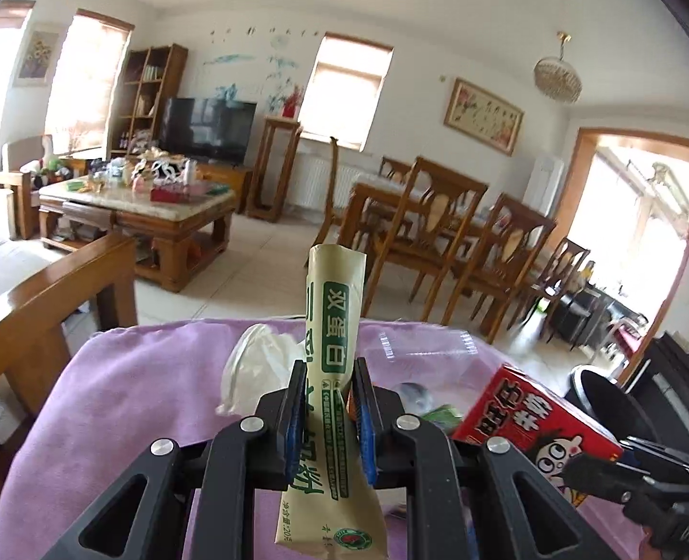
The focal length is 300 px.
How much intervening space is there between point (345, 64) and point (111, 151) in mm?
3249

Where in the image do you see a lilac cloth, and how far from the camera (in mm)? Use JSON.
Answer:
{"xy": [135, 397], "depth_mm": 161}

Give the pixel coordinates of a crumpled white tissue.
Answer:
[256,368]

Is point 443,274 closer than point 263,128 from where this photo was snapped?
Yes

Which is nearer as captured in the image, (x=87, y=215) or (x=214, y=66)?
(x=87, y=215)

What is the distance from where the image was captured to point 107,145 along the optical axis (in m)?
2.693

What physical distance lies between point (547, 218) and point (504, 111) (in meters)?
2.428

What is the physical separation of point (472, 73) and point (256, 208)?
10.287 ft

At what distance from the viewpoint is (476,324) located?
227.0cm

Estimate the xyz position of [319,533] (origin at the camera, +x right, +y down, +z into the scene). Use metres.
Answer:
(-0.008, 0.086, 0.074)

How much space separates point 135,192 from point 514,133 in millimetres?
4042

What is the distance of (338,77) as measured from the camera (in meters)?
2.951

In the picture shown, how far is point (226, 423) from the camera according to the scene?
177 mm

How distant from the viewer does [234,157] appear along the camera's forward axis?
9.877 ft

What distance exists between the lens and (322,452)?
0.091m

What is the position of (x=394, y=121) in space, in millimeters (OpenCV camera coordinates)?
(610, -1879, 3125)

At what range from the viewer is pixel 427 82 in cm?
288.0

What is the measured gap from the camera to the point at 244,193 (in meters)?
3.013

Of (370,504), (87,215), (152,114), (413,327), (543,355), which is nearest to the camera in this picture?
(370,504)
